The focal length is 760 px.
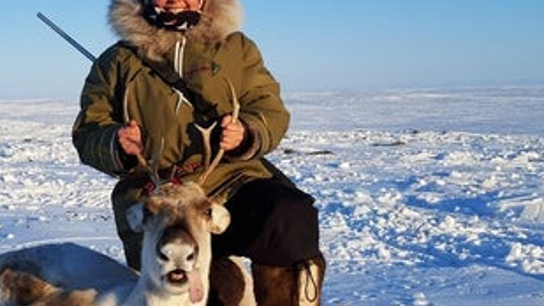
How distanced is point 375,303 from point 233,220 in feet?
4.97

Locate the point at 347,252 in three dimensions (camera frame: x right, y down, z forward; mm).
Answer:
(648, 882, 6882)

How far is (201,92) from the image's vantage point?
4453mm

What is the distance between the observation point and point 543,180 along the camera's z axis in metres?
11.5

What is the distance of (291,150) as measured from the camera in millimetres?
16411

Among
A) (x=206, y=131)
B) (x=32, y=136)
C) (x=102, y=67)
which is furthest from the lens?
(x=32, y=136)

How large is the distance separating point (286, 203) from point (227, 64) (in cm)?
98

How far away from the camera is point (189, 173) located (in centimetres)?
426

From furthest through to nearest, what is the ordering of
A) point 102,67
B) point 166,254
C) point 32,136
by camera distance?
point 32,136
point 102,67
point 166,254

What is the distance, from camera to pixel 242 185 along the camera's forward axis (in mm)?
4380

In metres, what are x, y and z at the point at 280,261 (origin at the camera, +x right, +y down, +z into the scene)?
(0.04, 0.57, 4.05)

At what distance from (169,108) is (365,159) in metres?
10.6

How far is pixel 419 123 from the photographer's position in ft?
95.4

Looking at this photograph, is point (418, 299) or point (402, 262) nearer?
point (418, 299)

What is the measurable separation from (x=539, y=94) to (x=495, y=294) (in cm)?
5596

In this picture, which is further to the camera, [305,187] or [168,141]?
[305,187]

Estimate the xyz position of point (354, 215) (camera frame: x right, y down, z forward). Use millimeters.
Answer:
(876, 689, 8558)

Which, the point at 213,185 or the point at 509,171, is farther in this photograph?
the point at 509,171

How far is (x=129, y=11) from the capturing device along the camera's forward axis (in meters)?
4.60

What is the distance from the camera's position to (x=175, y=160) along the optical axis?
4459mm

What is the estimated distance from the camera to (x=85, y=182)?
10839 millimetres

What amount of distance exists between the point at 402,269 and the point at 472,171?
6.76 m

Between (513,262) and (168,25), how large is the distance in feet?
11.8
